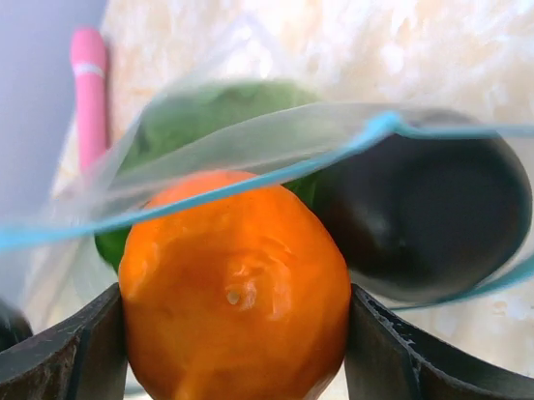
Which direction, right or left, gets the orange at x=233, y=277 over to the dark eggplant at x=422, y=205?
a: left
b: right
b
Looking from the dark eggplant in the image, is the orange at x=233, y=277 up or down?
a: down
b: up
a
